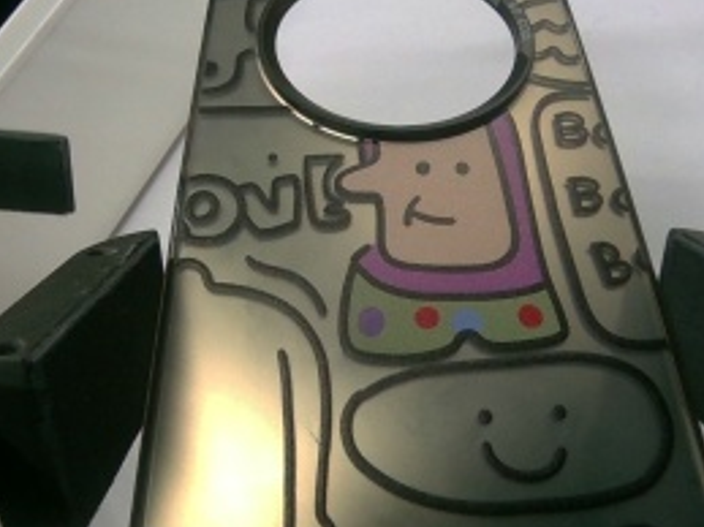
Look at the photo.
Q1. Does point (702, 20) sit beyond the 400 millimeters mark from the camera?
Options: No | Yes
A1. No

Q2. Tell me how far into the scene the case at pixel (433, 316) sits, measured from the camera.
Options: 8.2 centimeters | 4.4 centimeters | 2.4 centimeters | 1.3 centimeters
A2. 8.2 centimeters

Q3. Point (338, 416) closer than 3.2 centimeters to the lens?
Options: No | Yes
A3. No

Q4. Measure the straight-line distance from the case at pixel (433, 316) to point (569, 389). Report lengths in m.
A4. 0.020 meters

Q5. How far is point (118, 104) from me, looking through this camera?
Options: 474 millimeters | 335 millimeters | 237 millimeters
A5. 335 millimeters

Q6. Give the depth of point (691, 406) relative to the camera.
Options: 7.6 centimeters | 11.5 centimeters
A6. 7.6 centimeters

